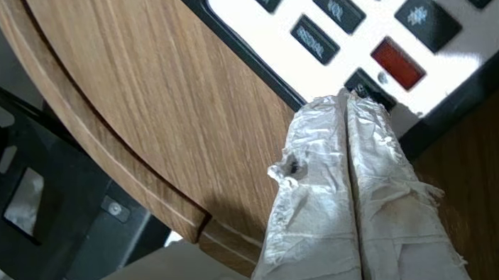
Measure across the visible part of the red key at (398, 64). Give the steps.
Physical size ≈ 1.4 cm
Edge pixels: (378, 45), (416, 82)
Apparent size = √((416 - 378)² + (82 - 45)²) = 53 px
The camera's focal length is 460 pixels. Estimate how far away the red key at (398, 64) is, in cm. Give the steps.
Depth = focal length × physical size / apparent size = 460 × 1.4 / 53 = 12.2 cm
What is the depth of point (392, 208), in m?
0.087
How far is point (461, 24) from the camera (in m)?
0.111
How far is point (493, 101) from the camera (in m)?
0.149
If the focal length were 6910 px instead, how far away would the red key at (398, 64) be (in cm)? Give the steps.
Depth = focal length × physical size / apparent size = 6910 × 1.4 / 53 = 182.5 cm
